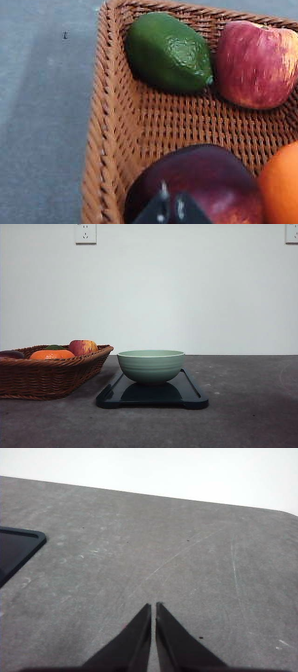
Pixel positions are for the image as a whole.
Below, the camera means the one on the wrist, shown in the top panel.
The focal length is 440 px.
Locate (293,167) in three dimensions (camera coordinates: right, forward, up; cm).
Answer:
(7.7, 23.2, -3.0)

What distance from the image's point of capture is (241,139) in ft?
1.11

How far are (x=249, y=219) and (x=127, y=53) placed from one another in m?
0.20

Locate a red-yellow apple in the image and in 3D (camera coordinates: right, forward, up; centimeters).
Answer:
[259, 64], at (8.4, 33.2, 3.6)

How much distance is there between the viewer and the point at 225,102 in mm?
379

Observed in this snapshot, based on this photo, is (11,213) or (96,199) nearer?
(96,199)

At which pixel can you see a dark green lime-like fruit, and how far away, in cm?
(168, 52), 34.7 cm

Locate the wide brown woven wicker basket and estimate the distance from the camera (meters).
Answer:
(109, 160), 0.216 meters

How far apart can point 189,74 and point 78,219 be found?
0.473ft

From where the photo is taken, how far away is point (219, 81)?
35.8cm

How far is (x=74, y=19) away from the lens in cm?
49.2

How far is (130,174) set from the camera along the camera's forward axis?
0.27m

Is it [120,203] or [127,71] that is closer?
[120,203]

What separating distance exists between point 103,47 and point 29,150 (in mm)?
87

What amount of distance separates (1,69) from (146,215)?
309 millimetres

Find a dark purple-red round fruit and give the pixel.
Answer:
(197, 193)

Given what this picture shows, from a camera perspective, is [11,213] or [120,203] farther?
[11,213]

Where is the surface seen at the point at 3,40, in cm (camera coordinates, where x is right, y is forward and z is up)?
(-13.8, 42.9, 6.8)

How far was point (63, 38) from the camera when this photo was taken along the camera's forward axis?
0.45 metres

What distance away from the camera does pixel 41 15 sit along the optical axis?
19.23 inches

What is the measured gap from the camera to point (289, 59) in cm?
33.7
